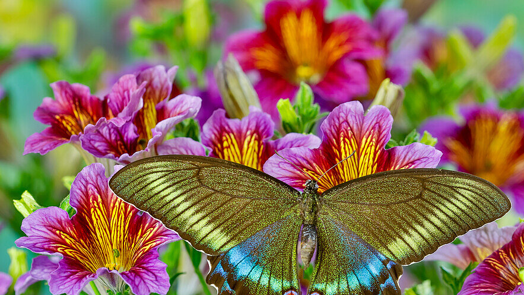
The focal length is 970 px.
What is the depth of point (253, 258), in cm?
25.4
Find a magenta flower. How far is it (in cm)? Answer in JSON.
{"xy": [344, 145], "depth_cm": 26.8}
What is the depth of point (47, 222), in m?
0.252
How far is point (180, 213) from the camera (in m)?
0.246
